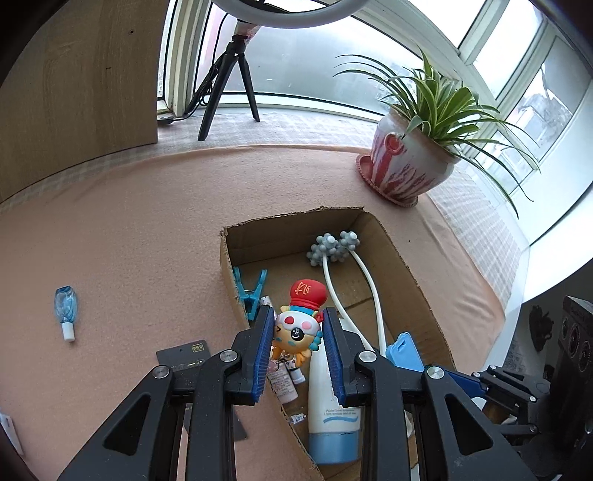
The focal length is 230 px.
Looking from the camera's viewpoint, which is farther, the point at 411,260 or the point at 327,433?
the point at 411,260

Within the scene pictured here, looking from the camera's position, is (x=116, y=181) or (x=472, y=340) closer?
(x=116, y=181)

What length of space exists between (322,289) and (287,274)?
0.120m

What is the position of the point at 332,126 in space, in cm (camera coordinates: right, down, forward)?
(8.7, -31.7, 50.8)

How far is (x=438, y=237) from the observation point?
0.391m

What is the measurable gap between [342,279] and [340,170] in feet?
0.745

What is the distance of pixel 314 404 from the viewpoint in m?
0.156

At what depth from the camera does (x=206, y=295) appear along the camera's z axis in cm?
20.7

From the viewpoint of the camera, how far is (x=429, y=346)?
0.653ft

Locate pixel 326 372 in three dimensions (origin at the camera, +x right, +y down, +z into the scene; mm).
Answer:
(24, 101, 172)

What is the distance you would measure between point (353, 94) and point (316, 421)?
765 millimetres

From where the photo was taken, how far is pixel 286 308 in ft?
0.394

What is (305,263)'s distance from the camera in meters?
0.256

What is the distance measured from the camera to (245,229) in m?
0.191

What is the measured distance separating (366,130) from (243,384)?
2.263ft

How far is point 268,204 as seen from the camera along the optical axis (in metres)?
0.294

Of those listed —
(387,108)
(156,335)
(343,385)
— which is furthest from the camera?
(387,108)
